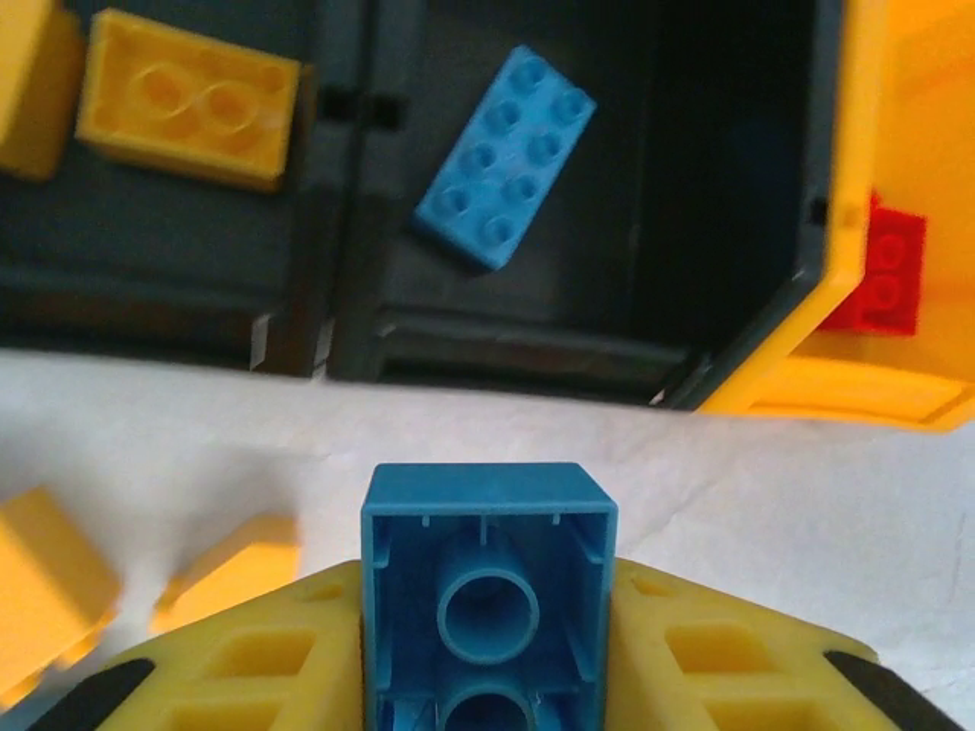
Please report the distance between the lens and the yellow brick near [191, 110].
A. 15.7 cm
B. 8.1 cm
A
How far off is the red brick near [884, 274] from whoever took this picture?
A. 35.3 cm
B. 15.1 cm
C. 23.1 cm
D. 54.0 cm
C
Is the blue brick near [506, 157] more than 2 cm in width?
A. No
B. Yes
B
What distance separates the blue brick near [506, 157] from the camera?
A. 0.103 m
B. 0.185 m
B
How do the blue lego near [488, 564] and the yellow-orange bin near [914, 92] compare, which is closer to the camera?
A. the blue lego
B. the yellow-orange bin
A
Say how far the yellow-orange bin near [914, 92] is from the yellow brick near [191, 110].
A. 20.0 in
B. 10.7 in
B
